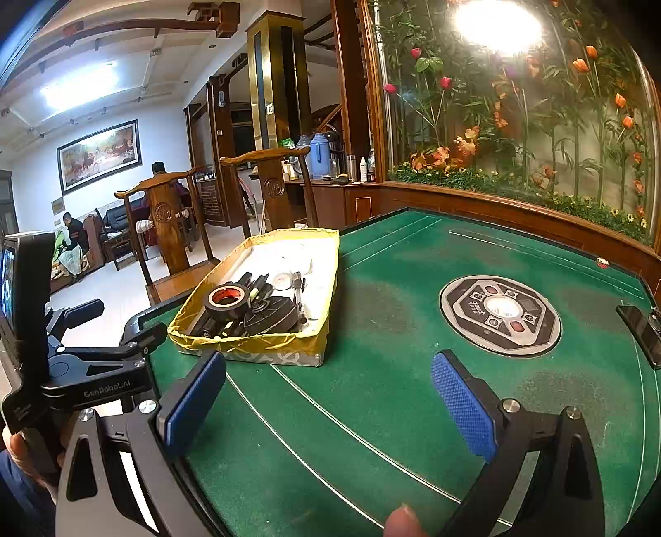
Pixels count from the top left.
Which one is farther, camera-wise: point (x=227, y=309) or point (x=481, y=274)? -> point (x=481, y=274)
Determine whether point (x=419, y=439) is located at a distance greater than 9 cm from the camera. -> yes
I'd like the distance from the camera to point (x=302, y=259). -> 41.9 cm
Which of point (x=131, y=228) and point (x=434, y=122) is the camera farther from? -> point (x=434, y=122)
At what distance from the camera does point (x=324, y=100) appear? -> 383.5 cm
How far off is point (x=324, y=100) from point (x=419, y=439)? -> 499.2 cm
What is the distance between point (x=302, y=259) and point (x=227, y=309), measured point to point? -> 17.0 cm
